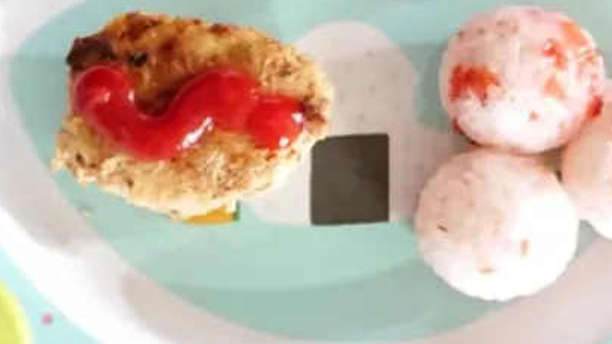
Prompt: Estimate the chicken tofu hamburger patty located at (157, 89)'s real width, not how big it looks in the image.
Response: 4.3 centimetres.

